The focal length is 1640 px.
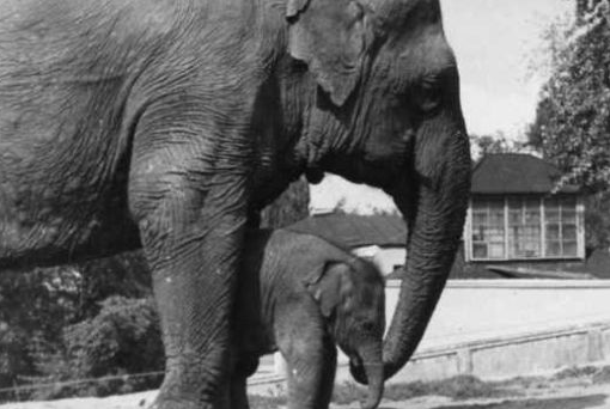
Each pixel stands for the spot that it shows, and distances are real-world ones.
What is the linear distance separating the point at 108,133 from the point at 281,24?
1.49m

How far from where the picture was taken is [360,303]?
11828mm

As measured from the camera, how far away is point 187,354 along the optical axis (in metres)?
11.5

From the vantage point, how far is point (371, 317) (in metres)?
11.9

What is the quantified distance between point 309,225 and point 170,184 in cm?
2580

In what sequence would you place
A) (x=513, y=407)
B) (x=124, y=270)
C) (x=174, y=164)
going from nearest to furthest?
(x=174, y=164) < (x=513, y=407) < (x=124, y=270)

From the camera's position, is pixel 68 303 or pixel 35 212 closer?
pixel 35 212

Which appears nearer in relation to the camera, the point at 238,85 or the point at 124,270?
the point at 238,85

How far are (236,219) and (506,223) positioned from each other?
31532 millimetres

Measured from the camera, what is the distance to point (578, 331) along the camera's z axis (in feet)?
70.1

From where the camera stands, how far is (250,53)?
11.7 metres

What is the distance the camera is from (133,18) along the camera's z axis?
11.8m

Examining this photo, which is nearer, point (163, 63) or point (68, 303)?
point (163, 63)

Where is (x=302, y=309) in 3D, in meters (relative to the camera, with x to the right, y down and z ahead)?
(-0.02, 0.75, 11.72)

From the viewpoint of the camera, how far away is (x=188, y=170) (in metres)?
11.5

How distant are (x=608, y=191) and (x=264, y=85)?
1670cm

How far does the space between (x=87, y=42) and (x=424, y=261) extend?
9.76 ft

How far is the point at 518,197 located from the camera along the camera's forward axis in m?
42.7

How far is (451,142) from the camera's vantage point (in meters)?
12.2

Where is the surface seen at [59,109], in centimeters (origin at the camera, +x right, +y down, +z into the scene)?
(-176, -68, 1172)

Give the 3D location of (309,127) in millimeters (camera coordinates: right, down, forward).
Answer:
(31, -568, 12040)

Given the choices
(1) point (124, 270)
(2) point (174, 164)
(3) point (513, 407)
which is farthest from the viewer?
(1) point (124, 270)

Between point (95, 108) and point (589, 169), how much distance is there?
1614 cm
